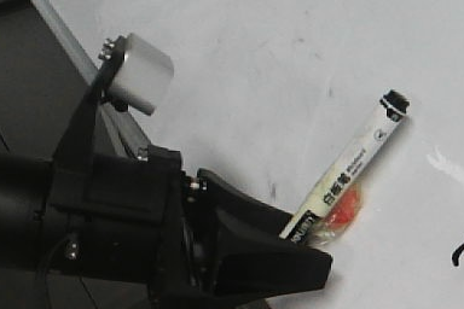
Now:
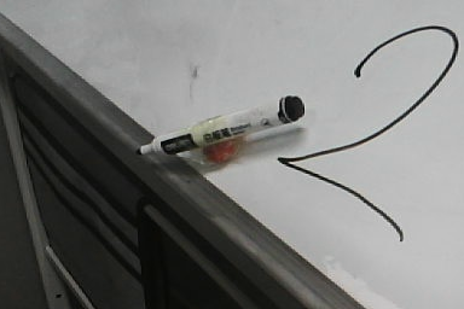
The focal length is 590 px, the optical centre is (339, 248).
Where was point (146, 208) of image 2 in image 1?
hidden
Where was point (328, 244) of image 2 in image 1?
out of view
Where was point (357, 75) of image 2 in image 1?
[454, 262]
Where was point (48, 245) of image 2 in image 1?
hidden
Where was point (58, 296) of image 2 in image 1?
hidden
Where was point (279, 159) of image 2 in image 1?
out of view
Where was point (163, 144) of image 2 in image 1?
hidden
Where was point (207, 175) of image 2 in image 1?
out of view
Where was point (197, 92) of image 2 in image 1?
hidden
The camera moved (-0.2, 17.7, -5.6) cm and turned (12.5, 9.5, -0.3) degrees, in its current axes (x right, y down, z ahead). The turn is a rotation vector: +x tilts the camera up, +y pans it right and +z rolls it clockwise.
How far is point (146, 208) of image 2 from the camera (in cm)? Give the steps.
In image 1: hidden, so can't triangulate
Depth ≈ 54.1 cm
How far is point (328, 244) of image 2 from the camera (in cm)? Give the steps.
In image 1: out of view, so can't triangulate
Depth ≈ 32.0 cm
